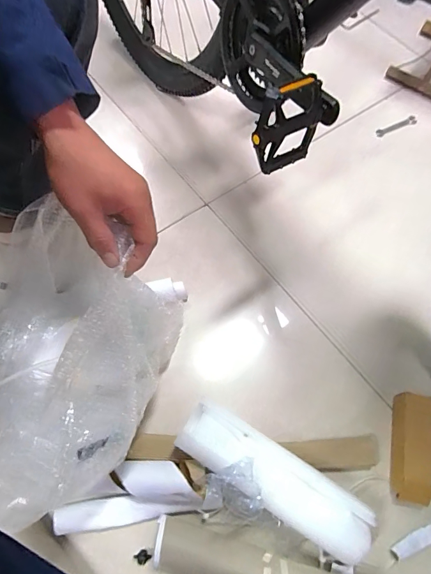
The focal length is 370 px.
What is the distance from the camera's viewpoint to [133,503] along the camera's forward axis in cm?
53.5

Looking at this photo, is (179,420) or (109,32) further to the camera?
(109,32)

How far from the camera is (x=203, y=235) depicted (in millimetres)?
786

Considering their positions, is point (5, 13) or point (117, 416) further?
point (117, 416)

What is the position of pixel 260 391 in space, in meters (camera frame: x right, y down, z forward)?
(0.082, 0.191, 0.650)

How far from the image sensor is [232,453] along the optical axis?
0.50m

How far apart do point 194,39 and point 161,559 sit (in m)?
0.95

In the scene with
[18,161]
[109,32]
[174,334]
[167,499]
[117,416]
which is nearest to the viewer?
[117,416]

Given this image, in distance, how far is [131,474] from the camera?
51.4cm

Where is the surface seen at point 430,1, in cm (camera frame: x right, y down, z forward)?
(61.2, -80.9, 113.9)

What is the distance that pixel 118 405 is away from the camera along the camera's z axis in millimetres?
475

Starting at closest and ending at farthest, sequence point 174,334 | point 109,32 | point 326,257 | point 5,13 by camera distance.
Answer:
point 5,13 < point 174,334 < point 326,257 < point 109,32

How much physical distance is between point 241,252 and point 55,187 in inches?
18.90

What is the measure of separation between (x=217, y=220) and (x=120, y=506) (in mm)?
575

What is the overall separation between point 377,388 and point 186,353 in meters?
0.35

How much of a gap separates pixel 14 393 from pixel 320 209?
0.70m

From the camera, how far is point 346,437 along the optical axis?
1.983 ft

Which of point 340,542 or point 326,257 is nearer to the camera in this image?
point 340,542

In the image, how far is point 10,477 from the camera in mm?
354

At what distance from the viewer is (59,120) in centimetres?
32.5

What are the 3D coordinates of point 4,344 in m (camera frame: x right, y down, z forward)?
(-0.272, 0.076, 0.459)

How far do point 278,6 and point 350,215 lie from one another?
1.436 feet

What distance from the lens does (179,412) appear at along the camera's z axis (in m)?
0.61
